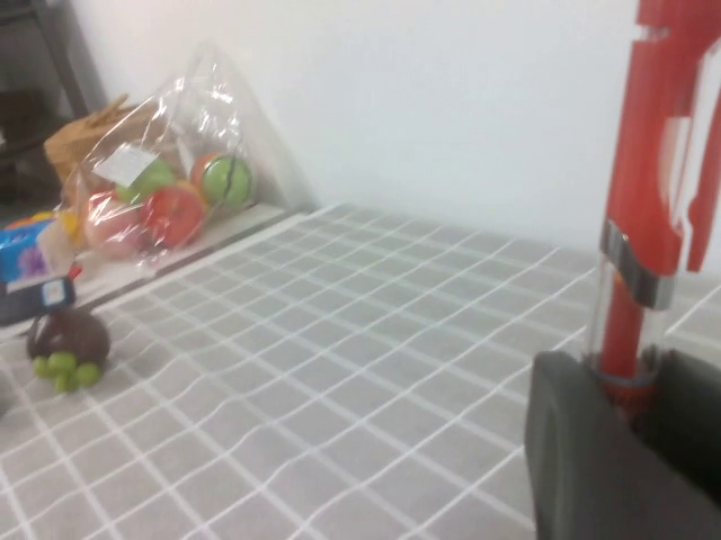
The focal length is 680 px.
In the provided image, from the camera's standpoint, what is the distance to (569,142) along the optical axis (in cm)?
50.2

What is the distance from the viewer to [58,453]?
419mm

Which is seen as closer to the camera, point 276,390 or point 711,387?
point 711,387

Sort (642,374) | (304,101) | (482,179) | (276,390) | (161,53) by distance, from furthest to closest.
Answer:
1. (161,53)
2. (304,101)
3. (482,179)
4. (276,390)
5. (642,374)

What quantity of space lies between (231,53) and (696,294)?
638 millimetres

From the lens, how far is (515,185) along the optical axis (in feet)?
1.845

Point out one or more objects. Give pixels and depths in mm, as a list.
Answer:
- plain white wall (451, 90): 578 mm

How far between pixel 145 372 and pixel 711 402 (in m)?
0.456

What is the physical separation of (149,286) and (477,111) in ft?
1.198

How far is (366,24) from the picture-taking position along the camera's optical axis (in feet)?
2.072

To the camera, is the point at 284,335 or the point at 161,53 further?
the point at 161,53

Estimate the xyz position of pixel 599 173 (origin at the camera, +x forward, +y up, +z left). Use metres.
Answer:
(0.493, 0.075, -0.179)

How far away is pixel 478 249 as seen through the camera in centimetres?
58.3

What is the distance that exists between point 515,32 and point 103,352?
394mm

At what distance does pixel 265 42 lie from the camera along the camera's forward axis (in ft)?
2.583

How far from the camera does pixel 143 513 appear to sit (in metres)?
0.346

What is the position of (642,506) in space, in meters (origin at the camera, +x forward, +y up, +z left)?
(0.045, -0.015, -0.019)

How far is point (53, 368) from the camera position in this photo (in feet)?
1.653
